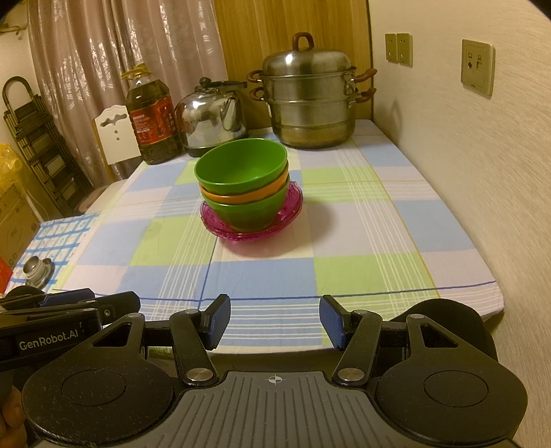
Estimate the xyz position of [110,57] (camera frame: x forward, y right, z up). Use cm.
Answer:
(124.3, -120.6, 132.6)

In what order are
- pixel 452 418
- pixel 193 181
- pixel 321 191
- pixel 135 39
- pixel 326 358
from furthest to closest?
pixel 135 39 → pixel 193 181 → pixel 321 191 → pixel 326 358 → pixel 452 418

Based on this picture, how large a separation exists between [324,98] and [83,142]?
221.5 cm

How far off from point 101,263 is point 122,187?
35.4 cm

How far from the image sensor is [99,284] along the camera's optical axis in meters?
0.416

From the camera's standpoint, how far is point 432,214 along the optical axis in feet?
1.419

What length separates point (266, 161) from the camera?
0.446 m

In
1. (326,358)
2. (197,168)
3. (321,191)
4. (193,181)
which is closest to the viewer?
(326,358)

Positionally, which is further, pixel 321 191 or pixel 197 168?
pixel 321 191

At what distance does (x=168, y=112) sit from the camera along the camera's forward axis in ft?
2.369

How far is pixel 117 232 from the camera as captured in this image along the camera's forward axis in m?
0.533

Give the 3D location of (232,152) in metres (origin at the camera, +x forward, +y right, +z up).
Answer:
(0.448, -0.077, 0.157)

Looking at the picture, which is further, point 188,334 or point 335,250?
point 335,250

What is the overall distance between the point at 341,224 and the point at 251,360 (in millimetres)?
278

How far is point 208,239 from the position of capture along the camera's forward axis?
18.74 inches

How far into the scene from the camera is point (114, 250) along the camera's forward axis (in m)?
0.487

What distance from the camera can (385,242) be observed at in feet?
1.314

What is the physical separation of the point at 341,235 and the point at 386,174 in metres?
0.245

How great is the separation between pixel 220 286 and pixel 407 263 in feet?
0.955

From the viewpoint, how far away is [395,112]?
644mm

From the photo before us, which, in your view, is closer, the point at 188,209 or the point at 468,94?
the point at 468,94

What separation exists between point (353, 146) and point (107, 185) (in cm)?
224.2

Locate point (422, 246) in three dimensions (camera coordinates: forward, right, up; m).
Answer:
(0.380, 0.246, -0.014)
